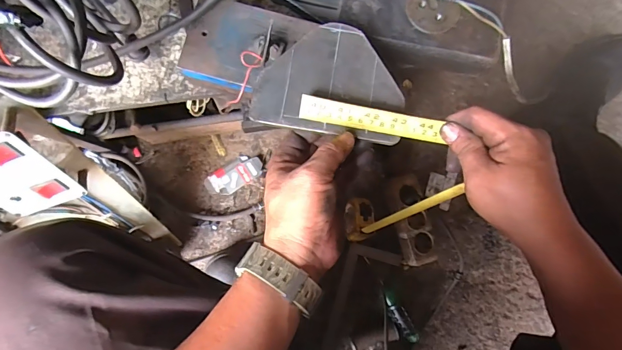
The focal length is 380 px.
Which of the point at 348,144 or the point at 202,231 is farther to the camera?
the point at 202,231

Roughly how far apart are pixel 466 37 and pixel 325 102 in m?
0.175

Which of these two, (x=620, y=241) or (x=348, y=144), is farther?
(x=620, y=241)

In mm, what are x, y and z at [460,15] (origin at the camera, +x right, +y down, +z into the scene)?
(157, -167, 393)

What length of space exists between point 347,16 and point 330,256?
0.247 metres

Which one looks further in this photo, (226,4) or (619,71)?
(619,71)

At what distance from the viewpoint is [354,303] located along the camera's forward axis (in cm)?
68.2

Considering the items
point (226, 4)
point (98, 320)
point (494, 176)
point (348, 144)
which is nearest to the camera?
point (98, 320)

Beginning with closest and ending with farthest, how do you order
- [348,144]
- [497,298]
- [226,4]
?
[348,144], [226,4], [497,298]

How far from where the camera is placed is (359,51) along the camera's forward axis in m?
0.360

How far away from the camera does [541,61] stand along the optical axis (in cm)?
74.3

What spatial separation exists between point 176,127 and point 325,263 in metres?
0.419

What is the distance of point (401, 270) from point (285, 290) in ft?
1.507

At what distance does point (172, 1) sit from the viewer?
0.421m

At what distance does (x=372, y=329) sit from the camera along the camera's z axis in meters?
0.680

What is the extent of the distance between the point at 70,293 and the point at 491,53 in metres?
0.432

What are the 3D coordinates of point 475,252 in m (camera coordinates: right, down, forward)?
(0.312, 0.148, 0.712)

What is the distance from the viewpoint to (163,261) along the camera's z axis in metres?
0.345

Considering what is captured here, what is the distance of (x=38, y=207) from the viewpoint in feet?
1.476

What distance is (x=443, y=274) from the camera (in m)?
0.710

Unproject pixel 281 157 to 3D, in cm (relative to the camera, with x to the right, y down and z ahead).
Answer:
(-2.8, -1.6, 34.7)

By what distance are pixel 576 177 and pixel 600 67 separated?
0.292 metres

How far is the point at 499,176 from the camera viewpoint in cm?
29.8
